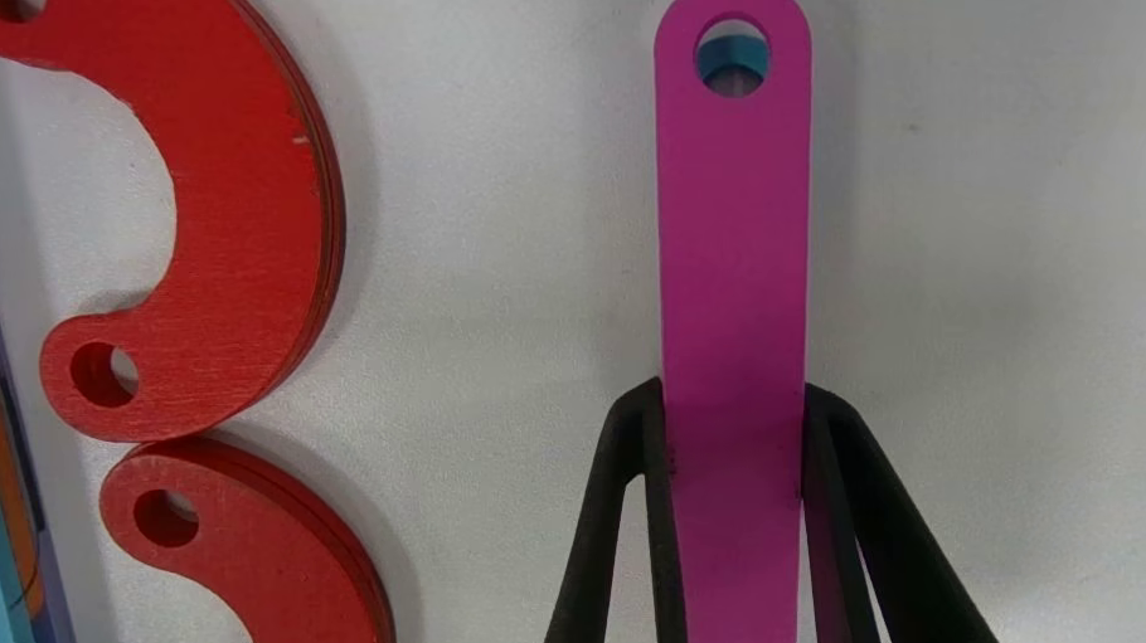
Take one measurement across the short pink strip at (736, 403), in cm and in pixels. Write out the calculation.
True span ≈ 1.9 cm
Edges: (664, 403), (804, 403)
Span in the image = 804 - 664 = 140 px
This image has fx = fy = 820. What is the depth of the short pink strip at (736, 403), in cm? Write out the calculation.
Distance = focal length * true span / span in the image = 820 * 1.9 / 140 = 11.1 cm
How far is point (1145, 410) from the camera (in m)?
0.126
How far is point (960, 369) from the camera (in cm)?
12.4
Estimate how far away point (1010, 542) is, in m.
0.133
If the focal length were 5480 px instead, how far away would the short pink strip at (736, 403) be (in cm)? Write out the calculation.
Distance = focal length * true span / span in the image = 5480 * 1.9 / 140 = 74.4 cm
